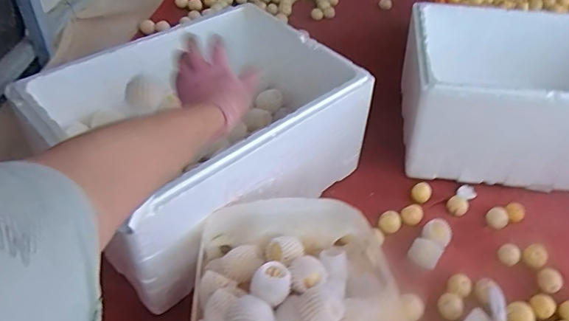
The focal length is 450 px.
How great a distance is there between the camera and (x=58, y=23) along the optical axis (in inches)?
45.01

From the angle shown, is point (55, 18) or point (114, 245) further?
point (55, 18)

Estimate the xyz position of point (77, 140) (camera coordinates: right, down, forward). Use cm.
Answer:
(-15.3, -1.6, 36.2)

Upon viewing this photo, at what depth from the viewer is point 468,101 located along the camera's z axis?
1.01 m

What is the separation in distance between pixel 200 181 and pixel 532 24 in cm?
108.1

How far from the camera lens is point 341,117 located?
3.225 feet

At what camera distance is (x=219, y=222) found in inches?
33.81

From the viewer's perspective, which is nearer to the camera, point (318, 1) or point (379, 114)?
point (379, 114)

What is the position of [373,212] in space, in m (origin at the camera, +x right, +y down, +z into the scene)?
(0.220, 0.129, 1.103)

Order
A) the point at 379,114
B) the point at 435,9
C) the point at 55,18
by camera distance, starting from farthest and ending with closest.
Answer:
the point at 379,114
the point at 435,9
the point at 55,18

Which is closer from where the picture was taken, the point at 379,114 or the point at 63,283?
the point at 63,283

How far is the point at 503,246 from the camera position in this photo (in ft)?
3.36

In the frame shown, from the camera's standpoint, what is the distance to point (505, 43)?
1.27m

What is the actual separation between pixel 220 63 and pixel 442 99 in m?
0.60

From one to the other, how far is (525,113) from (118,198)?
94.0 cm

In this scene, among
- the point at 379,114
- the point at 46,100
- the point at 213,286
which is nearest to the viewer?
the point at 213,286

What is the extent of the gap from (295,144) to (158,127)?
1.567 feet

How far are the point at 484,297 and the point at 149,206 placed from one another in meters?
0.67

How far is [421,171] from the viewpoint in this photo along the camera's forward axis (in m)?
1.18

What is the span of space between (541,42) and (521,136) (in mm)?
394

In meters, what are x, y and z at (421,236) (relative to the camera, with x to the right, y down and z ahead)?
(0.315, 0.175, 1.018)

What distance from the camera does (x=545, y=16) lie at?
1.23 metres

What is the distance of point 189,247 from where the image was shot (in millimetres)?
835
